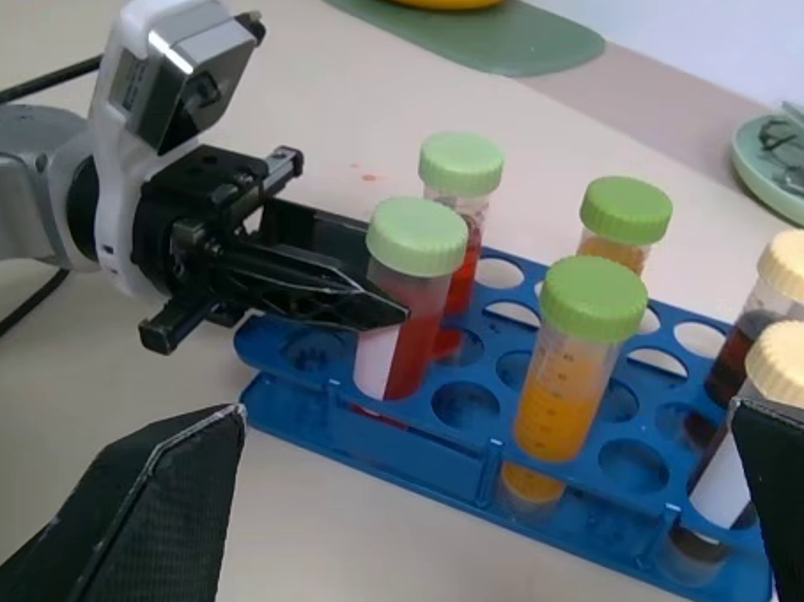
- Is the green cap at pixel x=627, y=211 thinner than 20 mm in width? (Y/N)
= N.
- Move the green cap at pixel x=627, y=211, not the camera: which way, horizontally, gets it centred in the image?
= left
